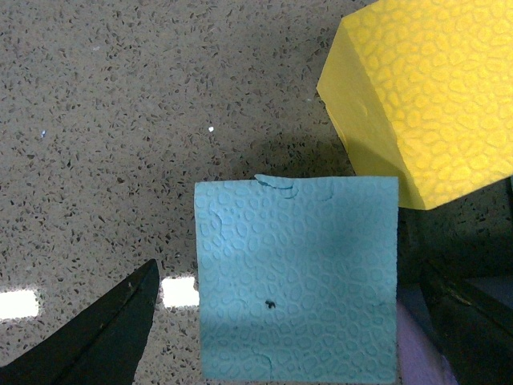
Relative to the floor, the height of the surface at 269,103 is 0.0 cm.
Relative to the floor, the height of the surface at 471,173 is 6.2 cm.
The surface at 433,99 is 6.3 cm above the floor.
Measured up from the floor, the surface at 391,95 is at 6.2 cm.
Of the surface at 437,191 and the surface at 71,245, the surface at 437,191 is higher.
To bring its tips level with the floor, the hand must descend 4.8 cm.
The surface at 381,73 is 6.2 cm above the floor.
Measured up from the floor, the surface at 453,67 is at 6.3 cm.
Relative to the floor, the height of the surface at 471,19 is 6.3 cm.
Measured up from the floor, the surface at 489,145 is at 6.3 cm.
